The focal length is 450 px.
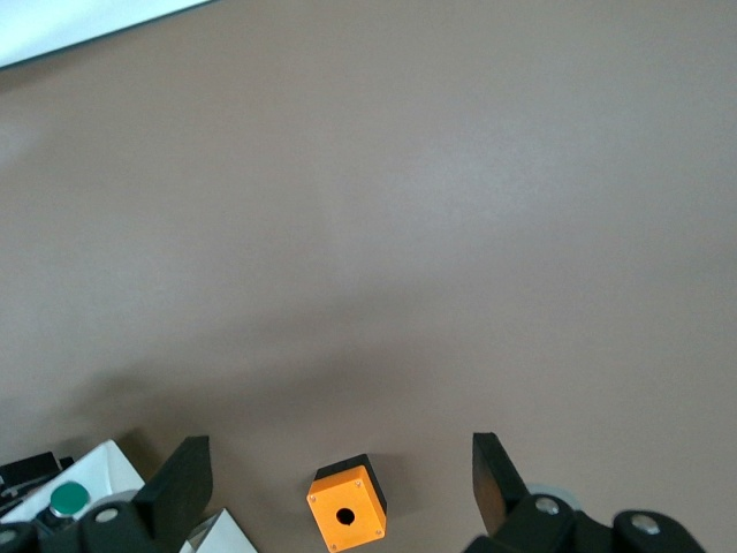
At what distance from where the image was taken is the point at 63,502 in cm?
51.8

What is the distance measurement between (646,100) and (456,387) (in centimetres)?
40.3

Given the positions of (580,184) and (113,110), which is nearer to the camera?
(580,184)

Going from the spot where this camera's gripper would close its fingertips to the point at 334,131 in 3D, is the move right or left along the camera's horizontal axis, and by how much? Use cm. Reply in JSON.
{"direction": "left", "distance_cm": 3.4}

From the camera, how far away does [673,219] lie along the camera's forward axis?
0.515 meters

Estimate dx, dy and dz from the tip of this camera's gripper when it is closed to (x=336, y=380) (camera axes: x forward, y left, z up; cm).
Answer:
(40.8, 3.3, -7.2)

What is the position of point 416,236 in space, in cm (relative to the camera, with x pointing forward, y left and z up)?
(54.5, -5.5, 5.1)

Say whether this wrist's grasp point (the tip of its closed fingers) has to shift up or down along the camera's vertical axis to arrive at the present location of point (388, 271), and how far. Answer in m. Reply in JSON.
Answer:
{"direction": "up", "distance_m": 0.068}

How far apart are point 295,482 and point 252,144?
17.38 inches

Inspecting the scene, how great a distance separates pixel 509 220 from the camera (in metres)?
0.533

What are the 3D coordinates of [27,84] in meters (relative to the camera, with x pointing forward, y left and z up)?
(0.574, 0.447, 0.252)

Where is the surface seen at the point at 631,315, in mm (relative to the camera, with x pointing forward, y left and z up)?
(530, -312, -44)

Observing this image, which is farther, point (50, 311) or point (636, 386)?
point (50, 311)

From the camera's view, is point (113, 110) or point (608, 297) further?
point (113, 110)

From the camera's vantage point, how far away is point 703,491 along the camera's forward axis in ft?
1.777

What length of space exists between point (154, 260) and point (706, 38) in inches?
27.79

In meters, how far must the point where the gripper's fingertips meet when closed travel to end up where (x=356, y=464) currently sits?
0.439

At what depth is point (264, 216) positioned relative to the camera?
560mm

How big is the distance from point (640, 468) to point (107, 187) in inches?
30.11

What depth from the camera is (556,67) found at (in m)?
0.512

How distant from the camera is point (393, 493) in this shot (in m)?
0.580

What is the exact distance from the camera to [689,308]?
0.523 metres

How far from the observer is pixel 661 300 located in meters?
0.525

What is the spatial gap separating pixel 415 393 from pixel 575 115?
38.4 cm

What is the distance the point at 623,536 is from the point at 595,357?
0.499 m
